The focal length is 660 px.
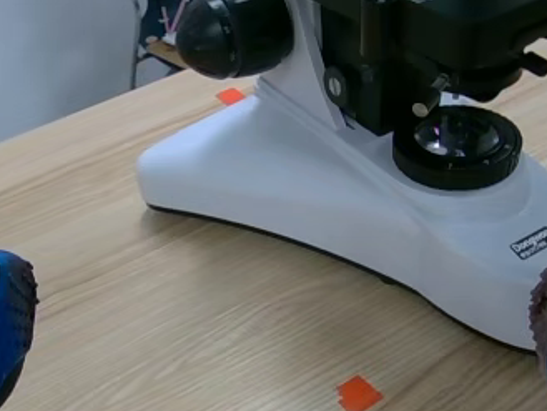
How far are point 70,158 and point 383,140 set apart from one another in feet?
0.90

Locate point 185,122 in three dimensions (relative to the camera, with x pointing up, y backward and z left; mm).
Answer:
(69, -556, 74)

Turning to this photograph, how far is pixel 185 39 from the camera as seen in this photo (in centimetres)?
36.9

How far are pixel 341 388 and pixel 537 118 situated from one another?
0.948 ft

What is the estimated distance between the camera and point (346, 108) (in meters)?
0.38

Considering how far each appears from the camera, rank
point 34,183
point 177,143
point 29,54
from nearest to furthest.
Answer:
point 177,143
point 34,183
point 29,54

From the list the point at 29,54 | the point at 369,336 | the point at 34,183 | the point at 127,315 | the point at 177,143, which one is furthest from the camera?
the point at 29,54

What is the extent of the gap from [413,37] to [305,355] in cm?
17.8

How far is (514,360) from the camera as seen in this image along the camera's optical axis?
1.107 feet

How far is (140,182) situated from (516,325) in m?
0.25

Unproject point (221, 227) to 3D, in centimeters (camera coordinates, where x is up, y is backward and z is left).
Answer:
(-1.5, -44.5, 3.5)

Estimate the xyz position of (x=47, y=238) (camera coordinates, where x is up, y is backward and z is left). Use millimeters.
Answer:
(-23, -452, 159)

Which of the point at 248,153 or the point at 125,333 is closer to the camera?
the point at 125,333

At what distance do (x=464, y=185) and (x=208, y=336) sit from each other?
0.16 meters

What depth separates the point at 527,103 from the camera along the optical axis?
20.88 inches

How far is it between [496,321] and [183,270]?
0.624ft

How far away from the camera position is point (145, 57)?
141.7cm

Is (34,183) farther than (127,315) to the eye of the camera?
Yes

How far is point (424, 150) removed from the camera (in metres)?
0.34

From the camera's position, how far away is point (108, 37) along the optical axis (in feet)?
5.06

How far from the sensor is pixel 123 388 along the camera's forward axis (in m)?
0.34

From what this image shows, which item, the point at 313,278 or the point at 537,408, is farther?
the point at 313,278

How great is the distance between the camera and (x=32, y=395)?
0.34 meters
